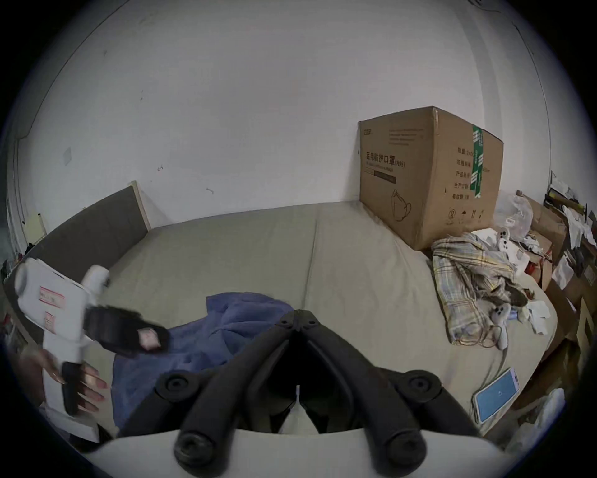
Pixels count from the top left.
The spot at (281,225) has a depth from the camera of 81 cm.
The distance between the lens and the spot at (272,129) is 85 cm.
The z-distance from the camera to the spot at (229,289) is 46 cm.
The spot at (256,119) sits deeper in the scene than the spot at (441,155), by 42 cm.
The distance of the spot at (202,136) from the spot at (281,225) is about 71 cm.
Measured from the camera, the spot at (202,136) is 81 cm away.
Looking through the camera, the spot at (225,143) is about 85 cm away.
